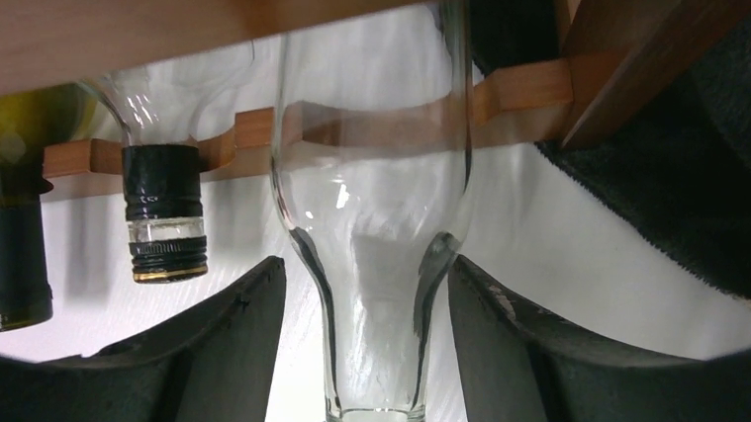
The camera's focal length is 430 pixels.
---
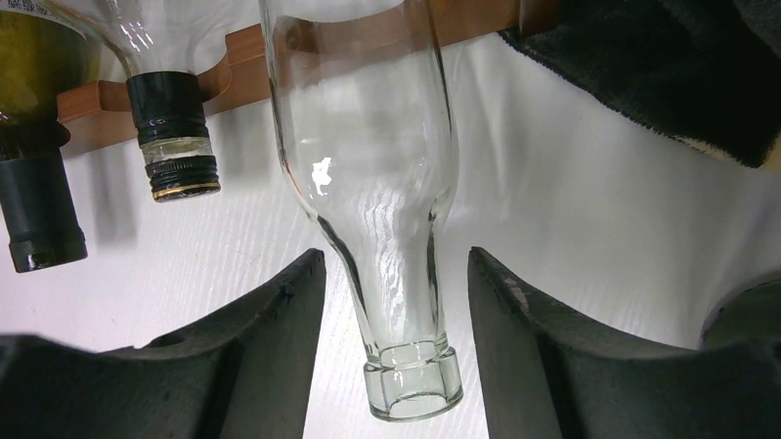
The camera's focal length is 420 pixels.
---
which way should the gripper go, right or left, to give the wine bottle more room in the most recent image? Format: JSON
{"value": "right"}
